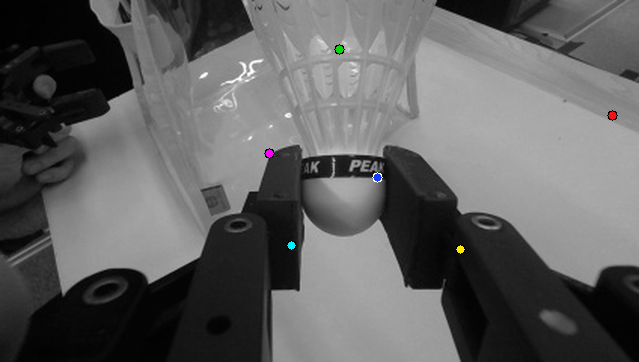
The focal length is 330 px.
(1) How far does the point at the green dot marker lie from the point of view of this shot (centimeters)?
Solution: 9.6 cm
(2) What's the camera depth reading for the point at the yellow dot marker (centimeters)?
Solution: 7.1 cm
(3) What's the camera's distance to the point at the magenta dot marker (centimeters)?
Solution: 35.5 cm
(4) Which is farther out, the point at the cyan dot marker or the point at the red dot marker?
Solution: the point at the red dot marker
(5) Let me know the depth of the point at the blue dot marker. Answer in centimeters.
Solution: 9.8 cm
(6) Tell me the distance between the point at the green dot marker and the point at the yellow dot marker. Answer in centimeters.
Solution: 6.4 cm
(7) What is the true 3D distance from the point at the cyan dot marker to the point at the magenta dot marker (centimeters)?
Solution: 28.2 cm
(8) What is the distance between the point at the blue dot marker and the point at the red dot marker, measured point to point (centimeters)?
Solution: 38.9 cm
